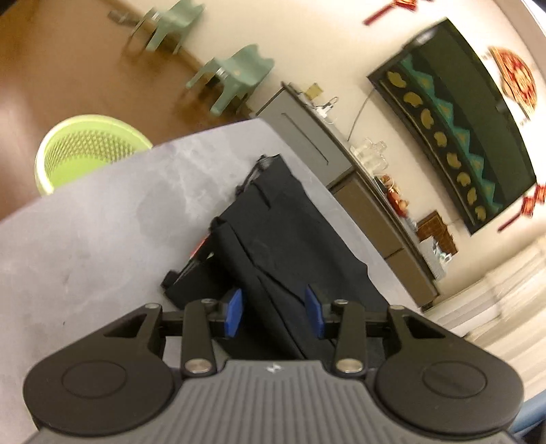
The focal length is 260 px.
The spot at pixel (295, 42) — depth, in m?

1.37 metres.

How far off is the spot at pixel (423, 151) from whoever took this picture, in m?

1.43 metres.

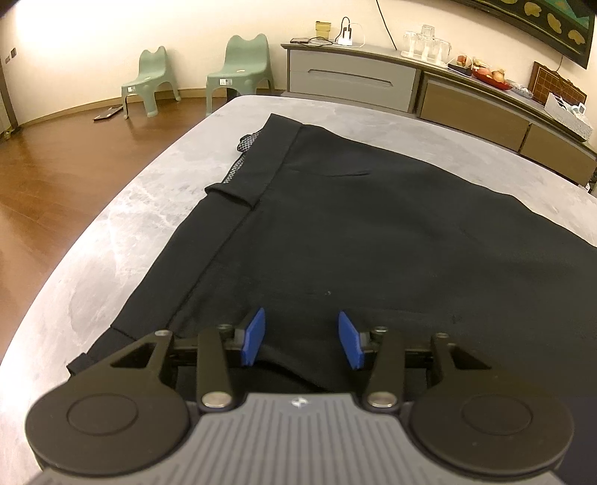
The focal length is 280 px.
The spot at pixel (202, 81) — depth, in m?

1.61 metres.

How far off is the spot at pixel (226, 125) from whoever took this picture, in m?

0.36 metres.

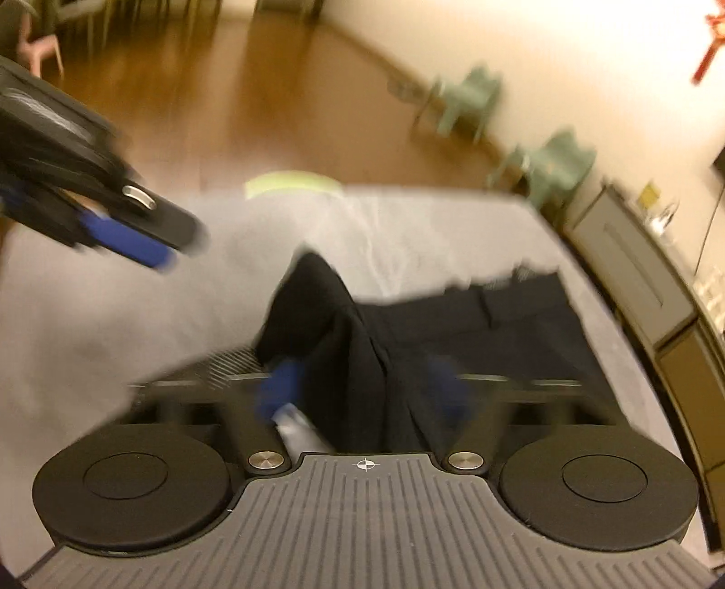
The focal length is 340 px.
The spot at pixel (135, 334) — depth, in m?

0.18 metres.

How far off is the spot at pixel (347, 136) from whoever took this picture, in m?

1.46 metres.

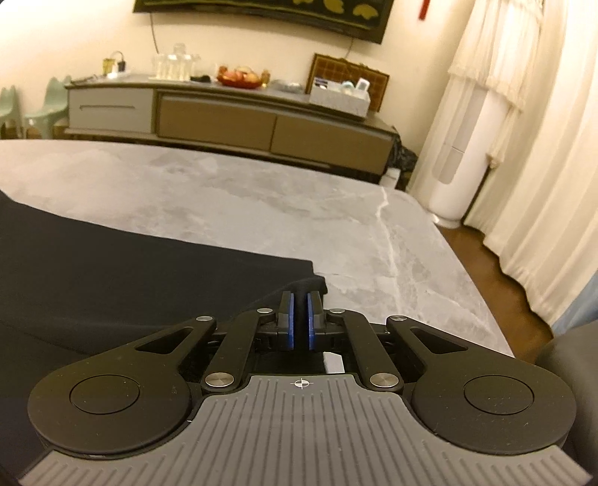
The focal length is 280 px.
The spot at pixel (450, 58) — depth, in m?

1.20 metres.

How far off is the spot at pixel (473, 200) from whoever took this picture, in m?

1.34 metres.

